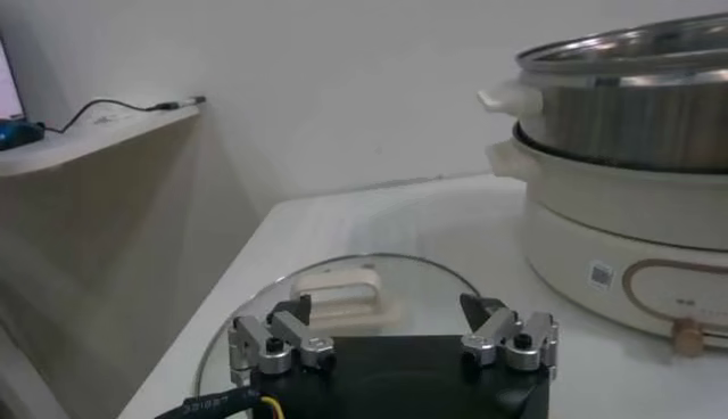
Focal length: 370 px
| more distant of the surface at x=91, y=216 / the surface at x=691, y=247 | the surface at x=91, y=216 |
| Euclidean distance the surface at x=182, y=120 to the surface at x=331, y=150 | 0.291 metres |
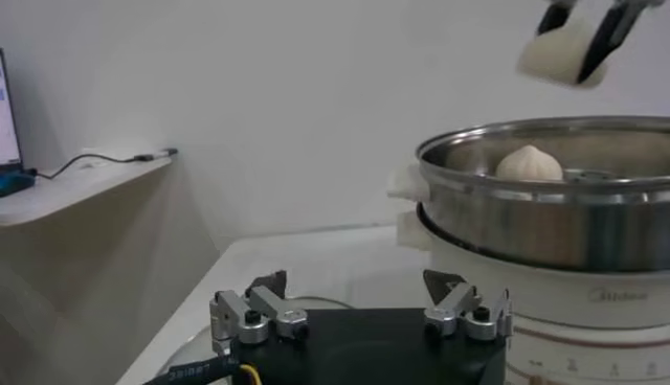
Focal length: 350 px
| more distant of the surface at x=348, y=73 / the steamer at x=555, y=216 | the surface at x=348, y=73 |
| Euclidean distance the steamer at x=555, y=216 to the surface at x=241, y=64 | 0.617 metres |
